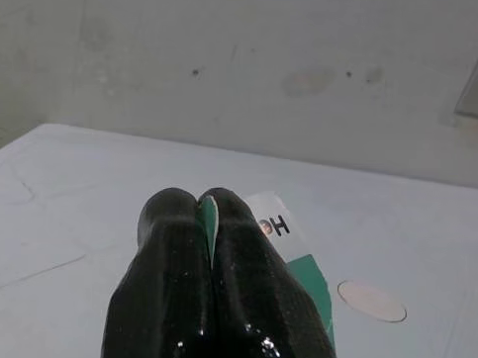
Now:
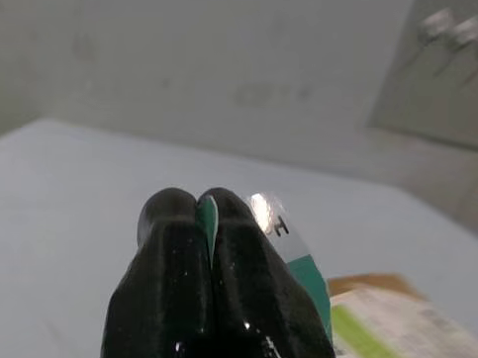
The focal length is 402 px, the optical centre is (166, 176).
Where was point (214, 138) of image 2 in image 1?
[257, 138]
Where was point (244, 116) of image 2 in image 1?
[294, 108]
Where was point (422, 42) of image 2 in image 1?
out of view
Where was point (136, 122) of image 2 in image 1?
[160, 121]
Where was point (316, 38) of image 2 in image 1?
[384, 6]
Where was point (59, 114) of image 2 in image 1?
[67, 116]
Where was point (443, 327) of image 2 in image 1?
out of view
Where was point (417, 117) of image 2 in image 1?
out of view
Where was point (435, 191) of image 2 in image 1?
out of view
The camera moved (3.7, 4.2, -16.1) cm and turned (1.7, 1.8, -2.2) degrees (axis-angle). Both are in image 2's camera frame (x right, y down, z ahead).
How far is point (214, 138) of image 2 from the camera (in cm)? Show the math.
Same point in image 1: (257, 138)
Lens distortion: small
With the camera's turn undone = (257, 138) rotated by (-1.7, -1.8, 2.2) degrees = (245, 153)
Shift in x = 245 - 214 = 31 px
Pixels from centre = 245 - 166 = 79 px
Depth = (focal length · move right - pixels from centre · move ahead) / shift = (402 · 3.7 - 79 · (-16.1)) / 31 = (1487.4 - (-1271.9)) / 31 = 2759.3 / 31 = 89.0 cm
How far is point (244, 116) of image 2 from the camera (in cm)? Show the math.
Same point in image 1: (294, 108)
Lens distortion: small
With the camera's turn undone = (294, 108) rotated by (-1.7, -1.8, 2.2) degrees = (282, 125)
Shift in x = 282 - 244 = 38 px
Pixels from centre = 282 - 166 = 116 px
Depth = (focal length · move right - pixels from centre · move ahead) / shift = (402 · 3.7 - 116 · (-16.1)) / 38 = (1487.4 - (-1867.6)) / 38 = 3355 / 38 = 88.3 cm
